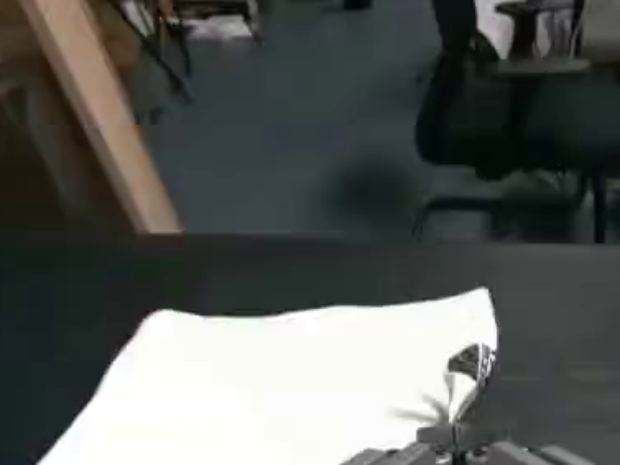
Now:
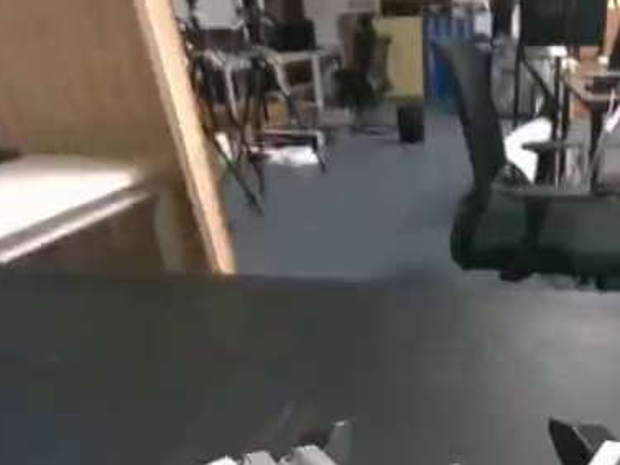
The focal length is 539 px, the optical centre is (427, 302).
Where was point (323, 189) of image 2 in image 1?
[259, 70]
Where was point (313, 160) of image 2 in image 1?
[245, 32]
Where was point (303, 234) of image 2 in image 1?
[242, 124]
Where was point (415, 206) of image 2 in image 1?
[368, 86]
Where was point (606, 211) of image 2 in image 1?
[599, 91]
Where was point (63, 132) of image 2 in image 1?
out of view
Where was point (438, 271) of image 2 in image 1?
[400, 172]
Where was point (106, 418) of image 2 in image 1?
out of view
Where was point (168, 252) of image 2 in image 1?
[58, 167]
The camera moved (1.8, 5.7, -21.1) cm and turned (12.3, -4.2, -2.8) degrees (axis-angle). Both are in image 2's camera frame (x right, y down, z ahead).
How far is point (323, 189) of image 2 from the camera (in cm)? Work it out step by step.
Same point in image 1: (259, 70)
Lens distortion: small
With the camera's turn undone = (259, 70) rotated by (-12.3, 4.2, 2.8) degrees = (319, 194)
Parallax in y = 194 - 189 = 5 px, too small to triangulate
Depth: about 384.7 cm
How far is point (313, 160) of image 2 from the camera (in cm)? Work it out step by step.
Same point in image 1: (245, 32)
Lens distortion: small
With the camera's turn undone = (245, 32) rotated by (-12.3, 4.2, 2.8) degrees = (310, 162)
Parallax in x = 310 - 313 = -3 px, too small to triangulate
Depth: about 452.1 cm
